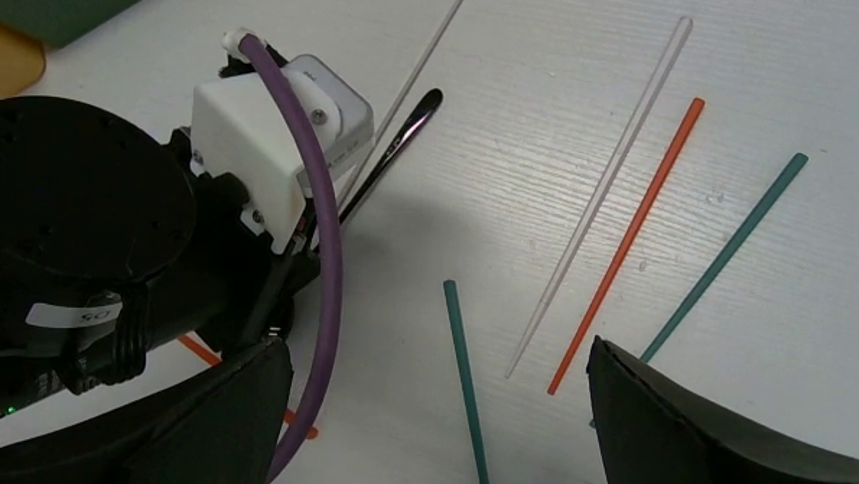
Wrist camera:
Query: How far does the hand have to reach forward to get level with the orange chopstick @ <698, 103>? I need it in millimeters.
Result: 202
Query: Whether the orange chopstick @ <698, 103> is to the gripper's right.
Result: Yes.
